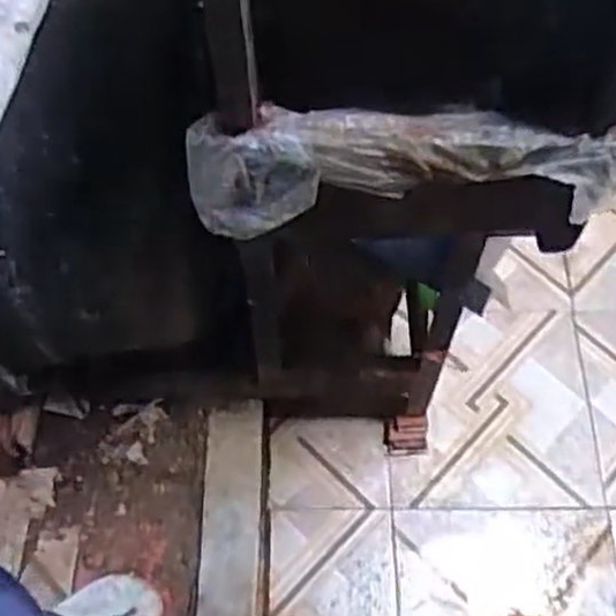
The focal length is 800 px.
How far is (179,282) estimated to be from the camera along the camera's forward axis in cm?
102.0

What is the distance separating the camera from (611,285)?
66.04 inches

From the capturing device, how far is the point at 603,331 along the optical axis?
1.63 meters

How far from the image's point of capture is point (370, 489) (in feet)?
4.87

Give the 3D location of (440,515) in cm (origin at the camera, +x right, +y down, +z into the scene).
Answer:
(24.2, 37.9, 147.6)

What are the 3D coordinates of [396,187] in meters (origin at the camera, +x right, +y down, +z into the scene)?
(0.085, -0.116, 0.762)

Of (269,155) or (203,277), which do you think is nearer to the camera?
(269,155)

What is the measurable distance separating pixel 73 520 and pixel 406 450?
0.60m

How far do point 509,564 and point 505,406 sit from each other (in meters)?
0.29

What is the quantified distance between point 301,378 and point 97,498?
0.40m

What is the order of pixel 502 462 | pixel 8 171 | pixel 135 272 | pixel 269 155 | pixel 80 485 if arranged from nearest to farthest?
pixel 269 155
pixel 8 171
pixel 135 272
pixel 80 485
pixel 502 462

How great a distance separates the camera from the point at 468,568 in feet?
4.70

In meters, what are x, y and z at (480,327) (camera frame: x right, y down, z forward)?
(0.350, 0.038, 1.617)

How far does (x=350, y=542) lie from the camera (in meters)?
1.44

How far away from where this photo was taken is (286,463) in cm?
149.1

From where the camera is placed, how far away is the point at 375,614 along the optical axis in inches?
54.62

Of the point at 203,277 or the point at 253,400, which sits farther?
the point at 253,400

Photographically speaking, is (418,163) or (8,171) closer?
(418,163)

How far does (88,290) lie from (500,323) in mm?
914

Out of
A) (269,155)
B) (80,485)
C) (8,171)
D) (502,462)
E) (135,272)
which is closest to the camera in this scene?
(269,155)

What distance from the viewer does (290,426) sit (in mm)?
1508

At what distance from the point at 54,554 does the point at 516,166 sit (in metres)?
0.99

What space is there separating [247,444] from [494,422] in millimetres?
498
